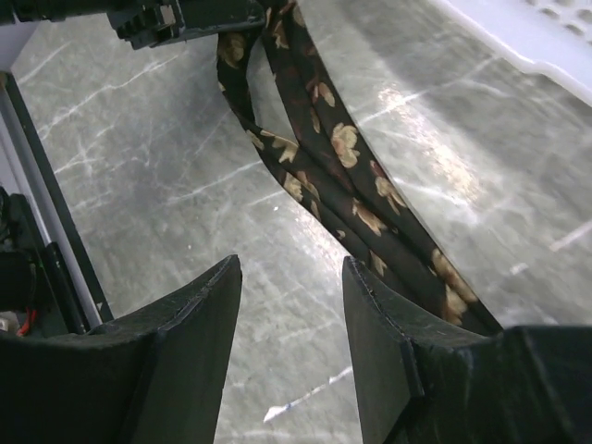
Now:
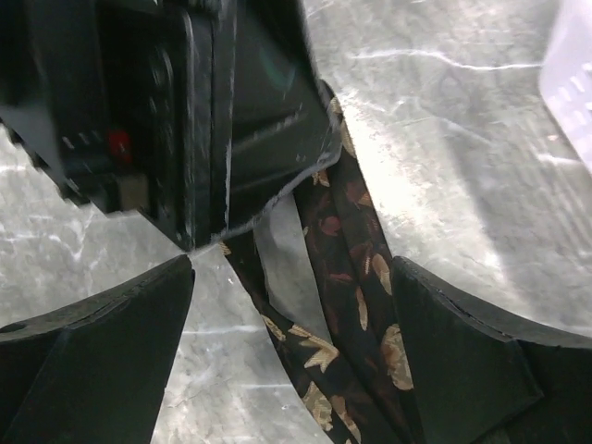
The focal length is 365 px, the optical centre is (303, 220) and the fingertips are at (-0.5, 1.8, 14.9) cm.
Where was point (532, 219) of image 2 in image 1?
[399, 28]
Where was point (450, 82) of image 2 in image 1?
out of view
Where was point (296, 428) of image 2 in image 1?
[284, 220]
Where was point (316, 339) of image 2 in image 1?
[281, 137]
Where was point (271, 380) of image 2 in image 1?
[264, 195]
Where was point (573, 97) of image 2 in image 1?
out of view
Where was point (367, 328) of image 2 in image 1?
[320, 131]
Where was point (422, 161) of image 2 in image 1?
[323, 23]
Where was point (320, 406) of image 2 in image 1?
[294, 186]
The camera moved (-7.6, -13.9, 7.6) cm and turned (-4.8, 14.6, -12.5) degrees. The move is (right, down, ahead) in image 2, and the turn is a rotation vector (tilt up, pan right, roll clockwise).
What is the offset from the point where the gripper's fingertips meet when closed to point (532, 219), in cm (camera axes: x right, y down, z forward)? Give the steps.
Match in image 1: (399, 28)
Lens distortion: small
Without the rotation = (399, 28) rotated by (4.8, -14.6, 12.5) degrees = (349, 13)
Parallax in y = 13 − 219 = -206 px
Pixels from centre = 13 − 220 = -207 px
Depth = (focal length × move down − pixels from centre × move ahead) ÷ parallax = (365 × (-13.9) − (-207) × 7.6) ÷ (-206) = (-5073.5 − (-1573.2)) ÷ (-206) = -3500.3 ÷ (-206) = 17.0 cm
Right of the camera = (x − centre x) × depth ÷ focal length = (532 − 303) × 17.0 ÷ 365 = 10.7 cm
Down from the camera = (y − centre y) × depth ÷ focal length = (219 − 220) × 17.0 ÷ 365 = 0.0 cm
Offset = (right, down, depth) − fingertips = (10.7, 0.0, 17.0) − (-0.5, 1.8, 14.9) = (11.2, -1.8, 2.1) cm
Would the fingertips close on that exact spot? no
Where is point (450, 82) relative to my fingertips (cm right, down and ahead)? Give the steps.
Match in image 1: out of view, so can't triangulate
Estimated depth ≈ 17.8 cm
Right of the camera = (x − centre x) × depth ÷ focal length = (450 − 303) × 17.8 ÷ 365 = 7.2 cm
Down from the camera = (y − centre y) × depth ÷ focal length = (82 − 220) × 17.8 ÷ 365 = -6.7 cm
Offset = (right, down, depth) − fingertips = (7.2, -6.7, 17.8) − (-0.5, 1.8, 14.9) = (7.7, -8.5, 2.9) cm
Would the fingertips close on that exact spot? no
